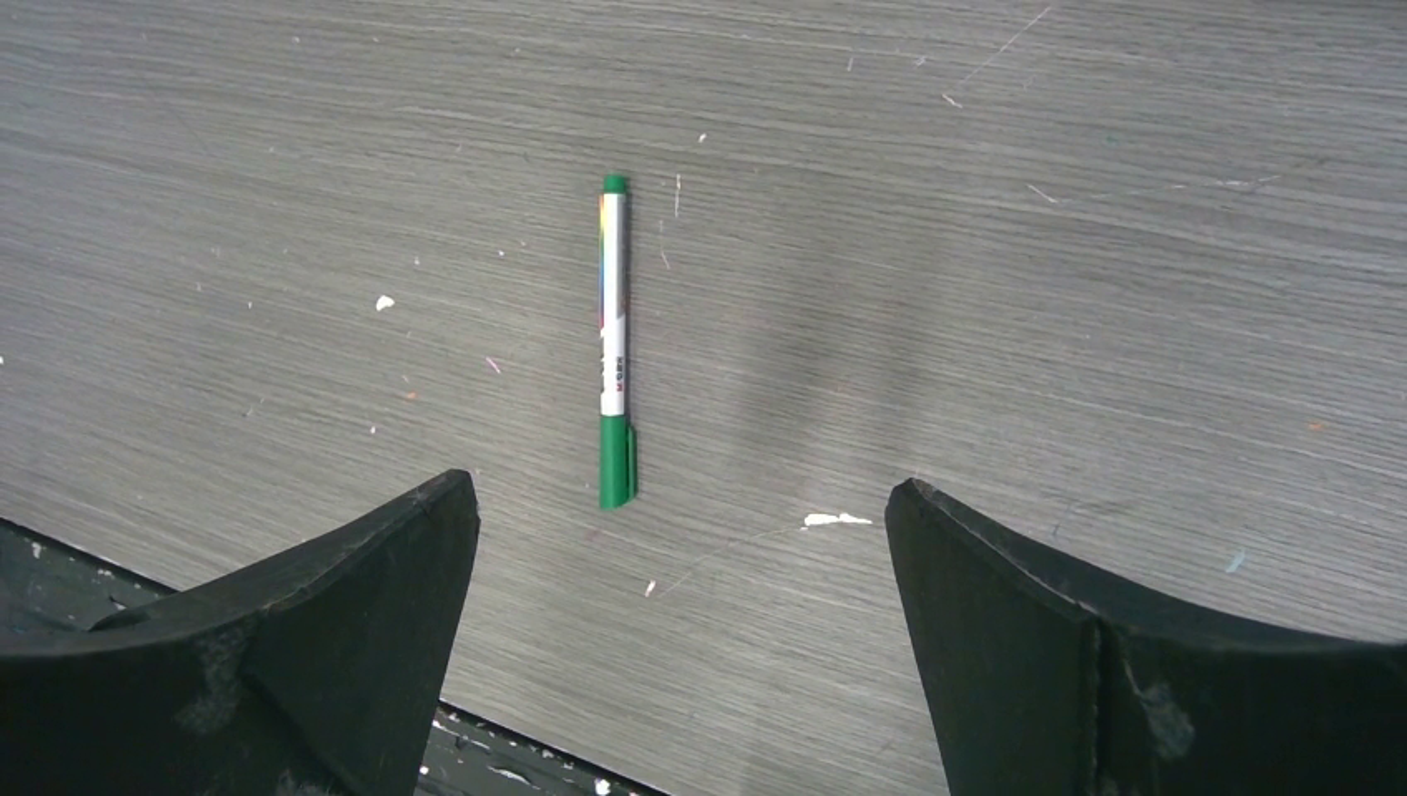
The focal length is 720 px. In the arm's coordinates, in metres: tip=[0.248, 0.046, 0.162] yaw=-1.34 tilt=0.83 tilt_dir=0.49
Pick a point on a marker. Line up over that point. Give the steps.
Marker: pixel (618, 435)
Spot straight below the gripper: (786, 423)
Offset right in the picture: about -0.071 m
Offset up in the picture: about -0.006 m
Picture right, in the arm's axes = (cos(yaw), sin(yaw)) = (cos(-1.34), sin(-1.34)) = (0.229, -0.973)
Picture up, in the arm's axes = (-sin(yaw), cos(yaw)) = (0.973, 0.229)
Move = offset right * picture right + offset up * picture up = -0.071 * (0.229, -0.973) + (-0.006) * (0.973, 0.229) = (-0.022, 0.068) m
Goal = tip + move = (0.248, 0.046) + (-0.022, 0.068) = (0.226, 0.114) m
Length of the move = sqrt((-0.022)^2 + 0.068^2) = 0.071 m
Lined up before the move (within 0.02 m)? 0.071 >= 0.02, so no
